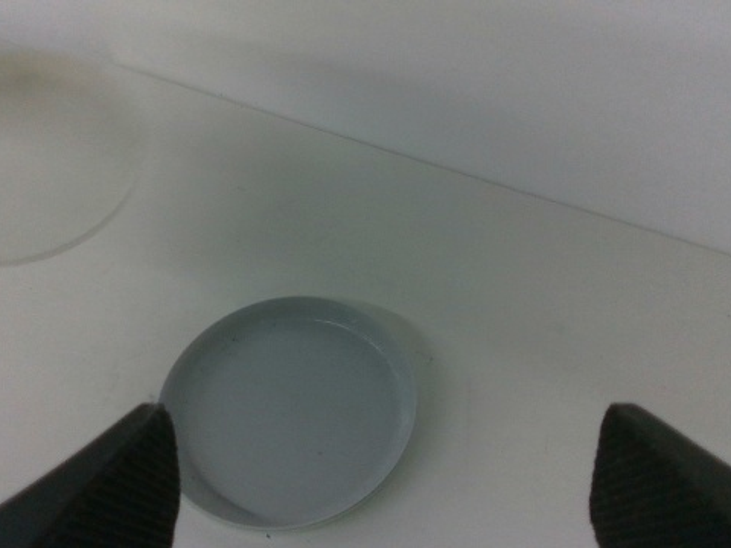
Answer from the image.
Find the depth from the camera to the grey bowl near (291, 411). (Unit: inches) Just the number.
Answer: 20.0
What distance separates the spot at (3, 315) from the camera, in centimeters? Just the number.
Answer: 58.1
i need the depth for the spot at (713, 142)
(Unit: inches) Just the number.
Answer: 21.7
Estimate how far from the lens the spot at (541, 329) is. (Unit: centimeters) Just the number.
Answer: 56.3
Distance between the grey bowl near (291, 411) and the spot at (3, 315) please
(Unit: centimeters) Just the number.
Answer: 27.1
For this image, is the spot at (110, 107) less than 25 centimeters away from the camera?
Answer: no
